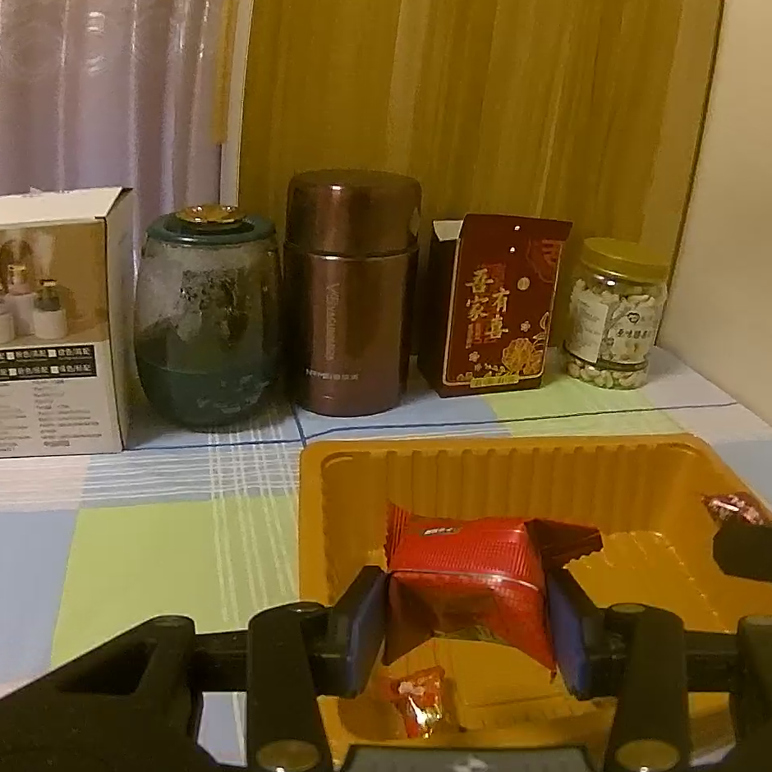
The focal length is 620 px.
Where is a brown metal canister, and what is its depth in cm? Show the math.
Position in the image: (354, 291)
Opposite edges: (284, 289), (411, 297)
Span in pixels = √((411 - 284)² + (297 - 289)²) = 127 px
Physical span ≈ 10.4 cm
Distance from the camera = focal length × physical span / span in pixels = 620 × 10.4 / 127 = 50.8 cm
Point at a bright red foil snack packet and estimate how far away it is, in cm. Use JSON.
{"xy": [465, 582], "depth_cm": 13.8}
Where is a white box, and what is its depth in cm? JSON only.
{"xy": [38, 323], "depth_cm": 34.1}
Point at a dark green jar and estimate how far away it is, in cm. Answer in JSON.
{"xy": [208, 319], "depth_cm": 41.6}
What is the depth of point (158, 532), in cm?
35.0
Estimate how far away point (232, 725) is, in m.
0.246
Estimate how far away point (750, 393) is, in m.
0.624
